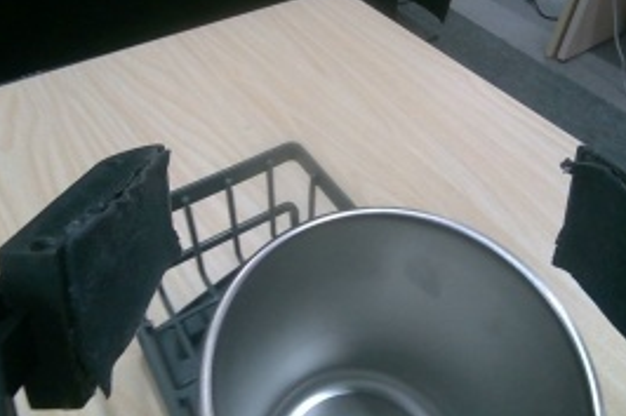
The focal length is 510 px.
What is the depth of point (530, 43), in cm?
177.1
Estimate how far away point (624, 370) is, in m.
0.264
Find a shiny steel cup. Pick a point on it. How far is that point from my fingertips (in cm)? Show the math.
Where the fingertips would meet: at (361, 175), depth ≈ 11.2 cm
Shiny steel cup: at (401, 325), depth ≈ 16.1 cm
Ahead = object depth − fingertip depth = 16.1 − 11.2 = 4.9 cm
Right of the fingertips ≈ 1.7 cm
Down from the fingertips ≈ 5.1 cm
Distance = √(ahead² + right² + down²) = √(4.9² + 1.7² + 5.1²) = 7.3 cm
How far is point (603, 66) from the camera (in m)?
1.687
